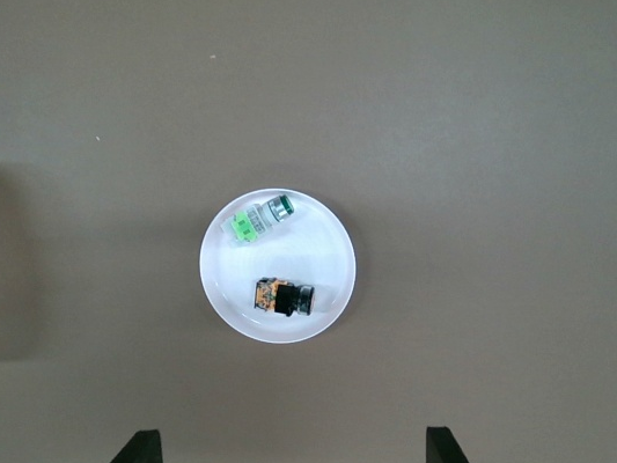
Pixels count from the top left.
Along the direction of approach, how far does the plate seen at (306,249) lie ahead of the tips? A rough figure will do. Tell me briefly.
About 15 in.
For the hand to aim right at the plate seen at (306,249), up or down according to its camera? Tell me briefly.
Needs to go up.
